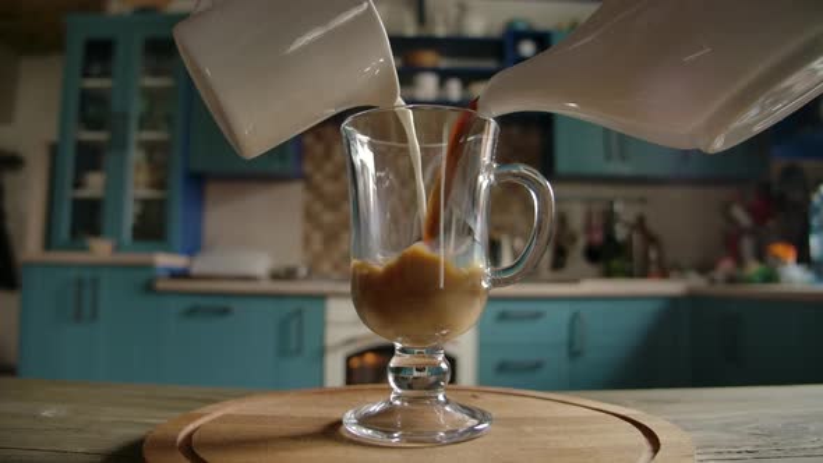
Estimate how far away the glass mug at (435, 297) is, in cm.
46.8
